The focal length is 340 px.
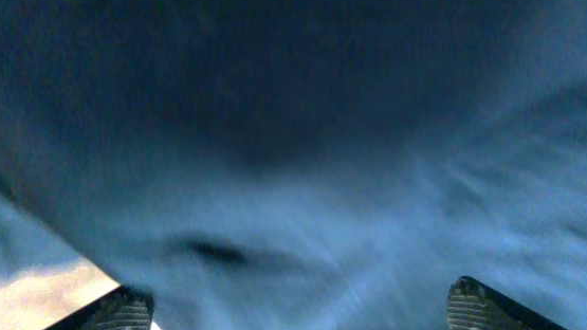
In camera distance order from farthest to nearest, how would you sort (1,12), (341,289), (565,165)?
(341,289), (565,165), (1,12)

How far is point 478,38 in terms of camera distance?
0.386 feet

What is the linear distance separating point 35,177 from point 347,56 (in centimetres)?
13.2

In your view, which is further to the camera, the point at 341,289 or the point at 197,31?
the point at 341,289

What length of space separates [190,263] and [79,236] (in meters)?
0.050

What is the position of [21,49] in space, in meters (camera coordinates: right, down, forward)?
(-0.091, -0.039, 0.117)

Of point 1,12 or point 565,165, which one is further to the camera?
point 565,165

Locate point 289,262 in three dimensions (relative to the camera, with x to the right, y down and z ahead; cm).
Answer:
(-0.2, 4.8, 16.7)

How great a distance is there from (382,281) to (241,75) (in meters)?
0.125

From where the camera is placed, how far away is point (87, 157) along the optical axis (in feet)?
0.449

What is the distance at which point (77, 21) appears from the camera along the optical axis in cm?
11.5

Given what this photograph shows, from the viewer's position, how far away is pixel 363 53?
0.394ft

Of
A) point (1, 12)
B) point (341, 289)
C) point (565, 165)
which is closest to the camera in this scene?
point (1, 12)

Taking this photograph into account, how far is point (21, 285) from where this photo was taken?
0.169 meters

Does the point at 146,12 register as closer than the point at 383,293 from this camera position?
Yes

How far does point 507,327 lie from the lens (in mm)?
69

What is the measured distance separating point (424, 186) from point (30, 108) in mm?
159

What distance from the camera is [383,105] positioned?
13.0cm

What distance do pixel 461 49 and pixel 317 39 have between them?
5.1 centimetres

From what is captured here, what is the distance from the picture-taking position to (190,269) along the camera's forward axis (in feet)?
0.544

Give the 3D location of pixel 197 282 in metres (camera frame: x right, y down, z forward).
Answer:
(-0.048, 0.059, 0.171)

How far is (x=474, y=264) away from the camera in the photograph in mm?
167

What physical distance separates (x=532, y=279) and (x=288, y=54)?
16.5 cm
